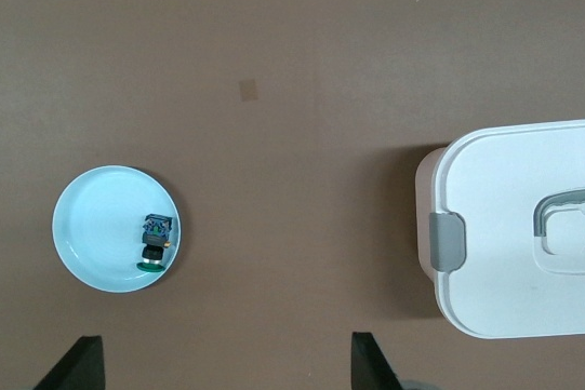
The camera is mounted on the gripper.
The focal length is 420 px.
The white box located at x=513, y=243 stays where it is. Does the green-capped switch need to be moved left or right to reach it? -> right
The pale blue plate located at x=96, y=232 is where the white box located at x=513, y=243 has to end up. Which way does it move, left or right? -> left
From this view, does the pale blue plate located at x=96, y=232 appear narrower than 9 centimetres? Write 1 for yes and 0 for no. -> 0
